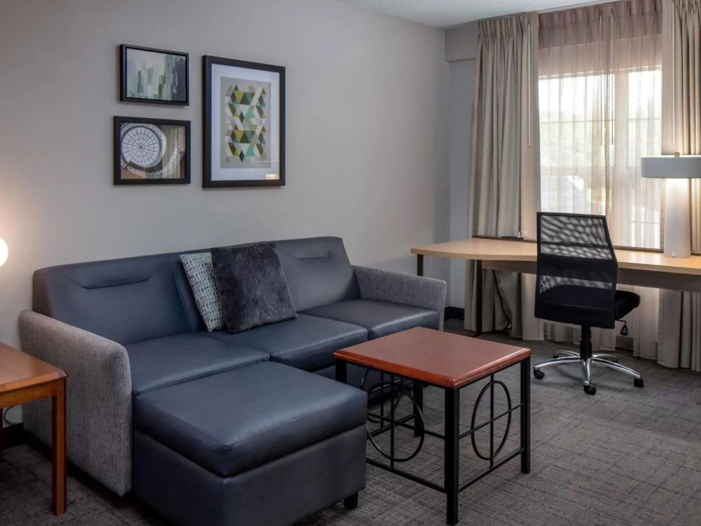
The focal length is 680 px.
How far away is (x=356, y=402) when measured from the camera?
8.28 ft

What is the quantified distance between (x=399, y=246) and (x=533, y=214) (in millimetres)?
1025

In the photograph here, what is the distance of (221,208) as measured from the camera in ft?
12.9

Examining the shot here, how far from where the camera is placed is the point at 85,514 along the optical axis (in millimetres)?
2533

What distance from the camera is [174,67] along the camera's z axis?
359 cm

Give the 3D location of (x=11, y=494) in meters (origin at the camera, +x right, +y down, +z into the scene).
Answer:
(-1.34, 0.92, 2.70)

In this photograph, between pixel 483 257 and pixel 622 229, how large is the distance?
42.0 inches

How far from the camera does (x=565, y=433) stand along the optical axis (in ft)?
10.9

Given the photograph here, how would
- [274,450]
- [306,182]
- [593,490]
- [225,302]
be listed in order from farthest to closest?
[306,182] → [225,302] → [593,490] → [274,450]

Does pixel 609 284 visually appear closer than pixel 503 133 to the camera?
Yes

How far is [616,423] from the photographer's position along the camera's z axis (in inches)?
136

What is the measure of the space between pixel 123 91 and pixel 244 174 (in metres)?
0.88

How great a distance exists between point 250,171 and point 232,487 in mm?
2302

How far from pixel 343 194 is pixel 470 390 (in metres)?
1.62

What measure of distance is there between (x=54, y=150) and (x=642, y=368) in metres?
3.73

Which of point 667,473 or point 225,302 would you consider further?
point 225,302

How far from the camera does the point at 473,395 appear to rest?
3.84 metres

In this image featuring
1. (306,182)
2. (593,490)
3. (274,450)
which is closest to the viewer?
(274,450)

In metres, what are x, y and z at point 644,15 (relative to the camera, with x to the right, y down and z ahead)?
(1.95, -1.64, 4.43)

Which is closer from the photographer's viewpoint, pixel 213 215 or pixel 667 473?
pixel 667 473

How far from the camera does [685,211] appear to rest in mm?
4064

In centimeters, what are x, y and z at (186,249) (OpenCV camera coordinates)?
(-91, -8, 377)

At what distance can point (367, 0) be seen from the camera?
4.44m
